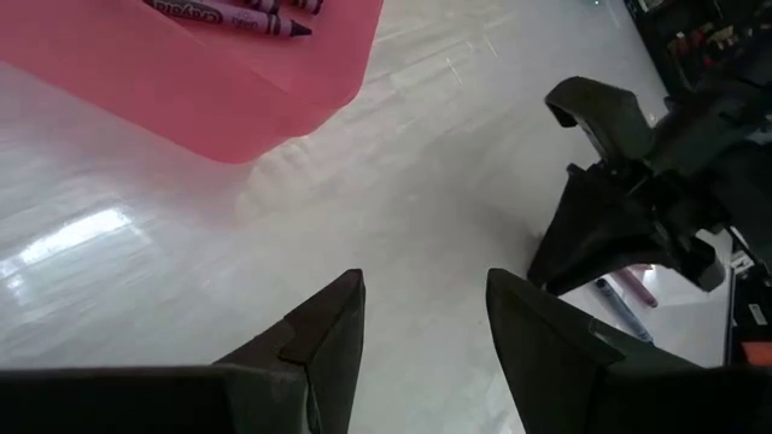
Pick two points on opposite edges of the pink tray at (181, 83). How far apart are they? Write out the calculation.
Real size ≈ 10.9 cm
Edges: (47, 81), (361, 81)
Size in the image = 361 − 47 = 314 px
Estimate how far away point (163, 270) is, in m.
0.138
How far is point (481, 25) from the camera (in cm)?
32.8
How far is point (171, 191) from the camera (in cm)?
14.7
